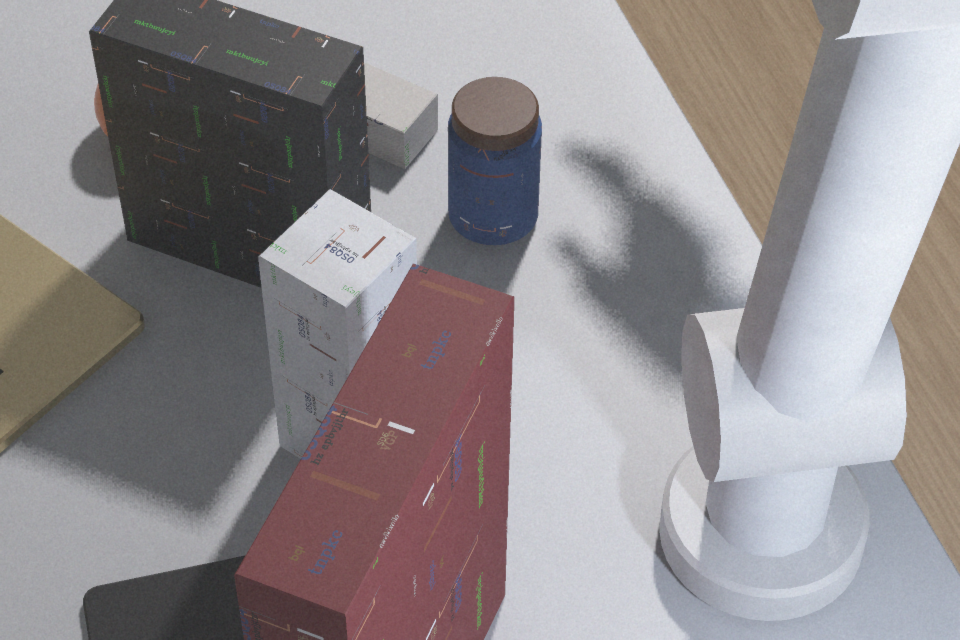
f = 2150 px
the jar at column 494, row 160 camera distance - 4.8 ft.
closest to lens, the box at column 399, row 484 or the spot at column 127, row 147 - The box at column 399, row 484.
the spot at column 13, row 427 depth value - 4.7 ft.
